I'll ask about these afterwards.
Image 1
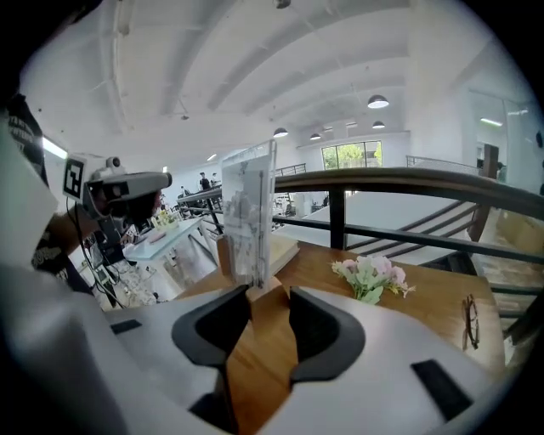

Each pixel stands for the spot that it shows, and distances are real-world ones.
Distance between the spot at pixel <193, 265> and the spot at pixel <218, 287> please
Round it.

approximately 76 inches

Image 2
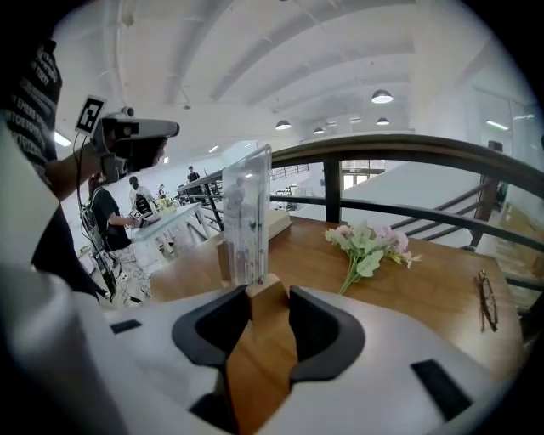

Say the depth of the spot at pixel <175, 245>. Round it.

approximately 89 inches

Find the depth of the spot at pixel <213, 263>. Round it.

approximately 15 inches

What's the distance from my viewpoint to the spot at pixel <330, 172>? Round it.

approximately 17 inches

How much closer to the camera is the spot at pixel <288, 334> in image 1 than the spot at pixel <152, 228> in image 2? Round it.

27 inches

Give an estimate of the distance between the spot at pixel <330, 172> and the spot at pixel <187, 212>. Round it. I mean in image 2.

approximately 54 inches

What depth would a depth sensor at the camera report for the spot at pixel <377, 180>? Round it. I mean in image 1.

approximately 13 inches

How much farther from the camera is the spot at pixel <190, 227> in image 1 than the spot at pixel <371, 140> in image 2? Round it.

38 inches

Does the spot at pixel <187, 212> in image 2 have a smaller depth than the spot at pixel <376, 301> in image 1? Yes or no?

no

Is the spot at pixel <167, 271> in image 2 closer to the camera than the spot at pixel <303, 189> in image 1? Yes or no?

yes

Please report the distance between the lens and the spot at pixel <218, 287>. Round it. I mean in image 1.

approximately 17 inches

